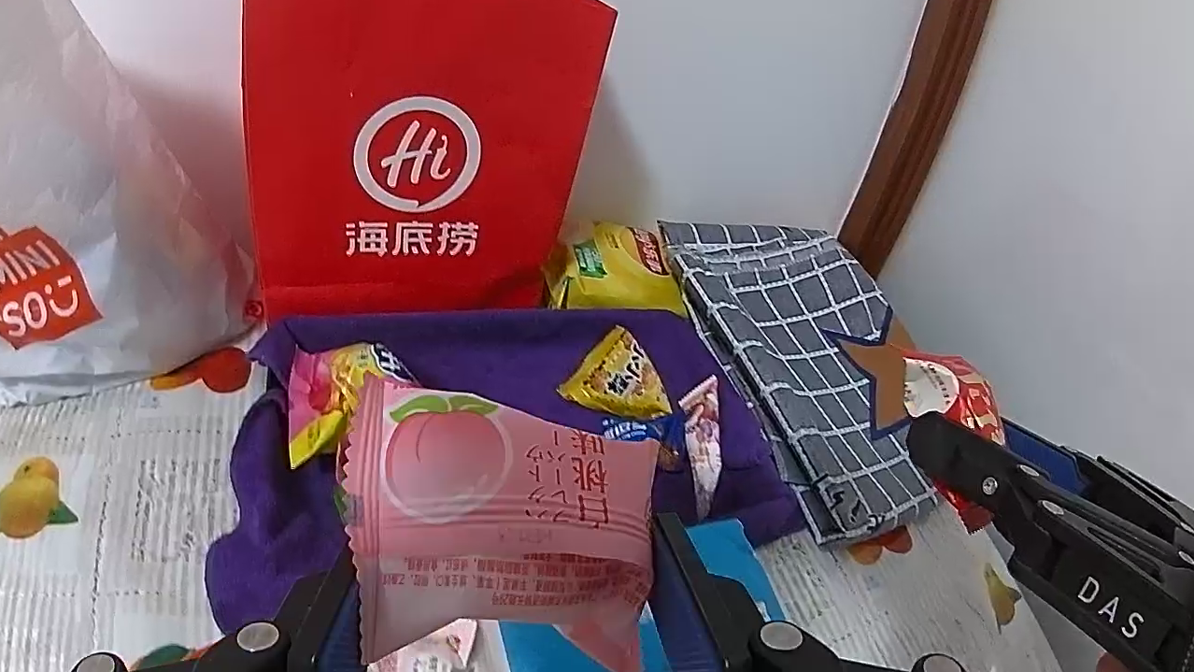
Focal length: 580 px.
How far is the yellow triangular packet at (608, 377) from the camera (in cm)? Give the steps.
True size ≈ 6.5 cm
Edges: (586, 355), (649, 418)
Size in the image = √((649 - 586)² + (418 - 355)²) = 89 px
Depth = focal length × true size / size in the image = 580 × 6.5 / 89 = 42.4 cm
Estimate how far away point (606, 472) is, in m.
0.103
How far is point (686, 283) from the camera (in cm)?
48.3
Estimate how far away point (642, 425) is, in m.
0.402
